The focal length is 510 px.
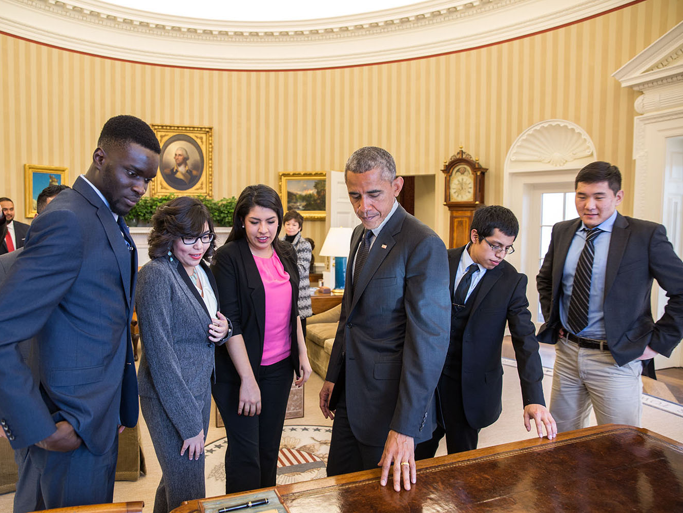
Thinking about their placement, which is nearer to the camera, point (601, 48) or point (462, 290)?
point (462, 290)

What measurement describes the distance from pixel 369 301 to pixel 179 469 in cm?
102

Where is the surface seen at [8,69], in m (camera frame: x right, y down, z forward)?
(-5.18, -2.91, 7.91)

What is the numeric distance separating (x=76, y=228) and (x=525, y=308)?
2016 millimetres

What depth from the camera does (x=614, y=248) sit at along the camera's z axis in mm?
2664

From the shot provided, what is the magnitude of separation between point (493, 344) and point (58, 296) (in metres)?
1.87

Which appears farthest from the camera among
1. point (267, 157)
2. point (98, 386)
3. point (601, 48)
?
point (267, 157)

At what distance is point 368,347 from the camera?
6.61ft

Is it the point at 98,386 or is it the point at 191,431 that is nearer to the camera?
the point at 98,386

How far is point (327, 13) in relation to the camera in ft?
31.1

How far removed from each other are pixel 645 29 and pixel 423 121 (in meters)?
3.40

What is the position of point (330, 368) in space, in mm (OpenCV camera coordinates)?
(-51, 507, 2299)

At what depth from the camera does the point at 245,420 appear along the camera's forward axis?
2.40m

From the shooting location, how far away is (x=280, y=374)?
8.44ft

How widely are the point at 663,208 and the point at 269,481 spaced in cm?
535

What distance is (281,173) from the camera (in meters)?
9.66

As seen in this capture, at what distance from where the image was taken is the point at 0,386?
1381 millimetres

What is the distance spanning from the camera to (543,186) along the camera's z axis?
762cm

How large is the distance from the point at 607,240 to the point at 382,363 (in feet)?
5.12

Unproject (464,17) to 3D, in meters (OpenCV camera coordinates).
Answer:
(1.94, -3.78, 8.03)

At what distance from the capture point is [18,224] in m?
5.65

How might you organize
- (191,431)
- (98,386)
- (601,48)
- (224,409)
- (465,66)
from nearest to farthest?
(98,386), (191,431), (224,409), (601,48), (465,66)

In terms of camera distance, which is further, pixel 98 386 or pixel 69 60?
pixel 69 60
